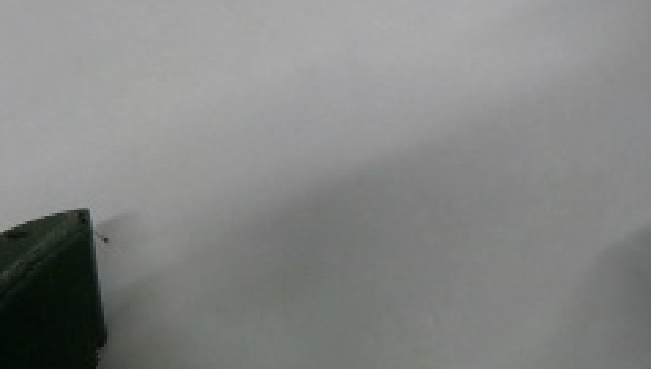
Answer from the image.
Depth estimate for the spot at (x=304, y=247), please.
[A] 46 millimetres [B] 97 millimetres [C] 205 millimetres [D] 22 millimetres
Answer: [B]
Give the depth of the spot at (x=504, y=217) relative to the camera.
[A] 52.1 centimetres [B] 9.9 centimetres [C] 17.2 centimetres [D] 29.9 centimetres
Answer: [B]
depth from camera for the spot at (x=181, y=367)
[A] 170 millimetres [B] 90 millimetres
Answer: [B]
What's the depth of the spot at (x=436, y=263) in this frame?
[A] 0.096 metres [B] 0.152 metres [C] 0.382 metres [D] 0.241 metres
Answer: [A]
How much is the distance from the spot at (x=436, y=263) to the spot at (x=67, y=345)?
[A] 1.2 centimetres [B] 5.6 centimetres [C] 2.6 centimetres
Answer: [B]
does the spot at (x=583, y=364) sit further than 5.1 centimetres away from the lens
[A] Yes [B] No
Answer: [A]
